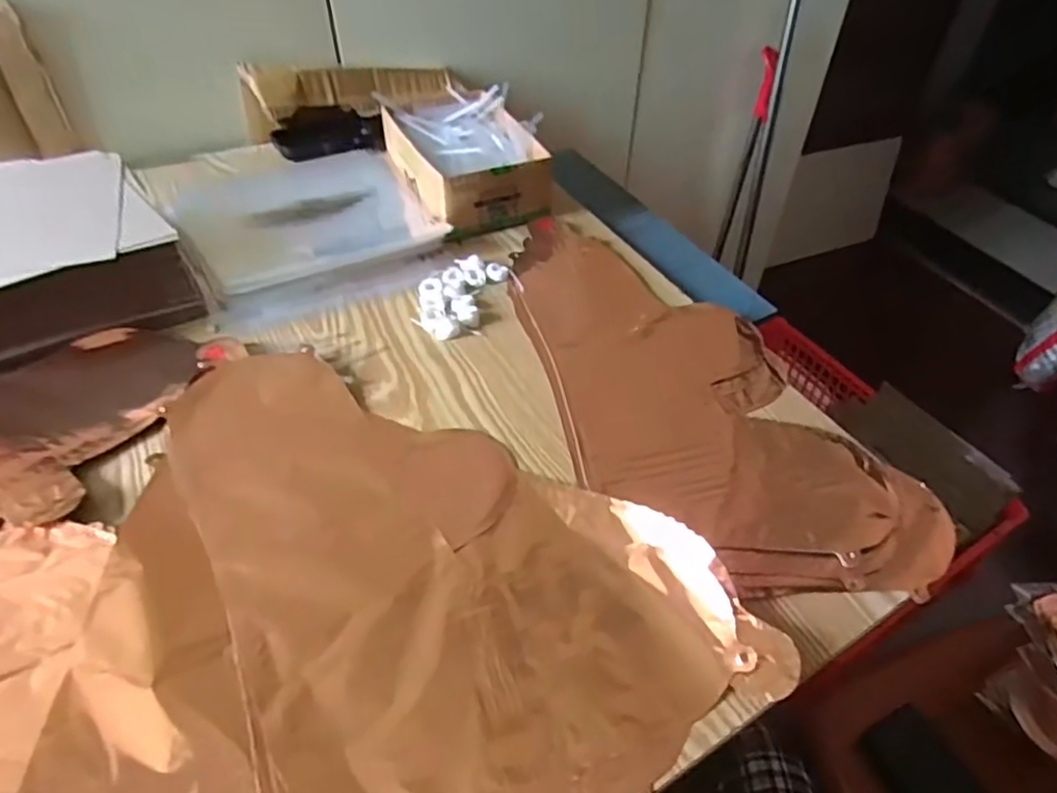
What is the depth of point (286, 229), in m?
0.647
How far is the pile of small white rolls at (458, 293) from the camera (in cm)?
61.4
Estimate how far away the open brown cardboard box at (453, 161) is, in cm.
71.4
